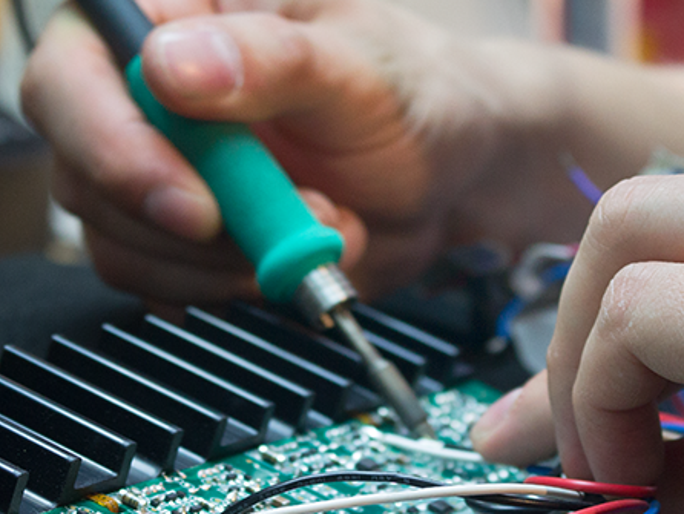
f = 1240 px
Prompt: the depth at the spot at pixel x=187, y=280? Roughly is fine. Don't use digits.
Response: thirty-four centimetres

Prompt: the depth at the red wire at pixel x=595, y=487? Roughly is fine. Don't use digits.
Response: twenty-one centimetres

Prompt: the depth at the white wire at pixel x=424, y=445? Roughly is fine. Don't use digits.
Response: twenty-four centimetres

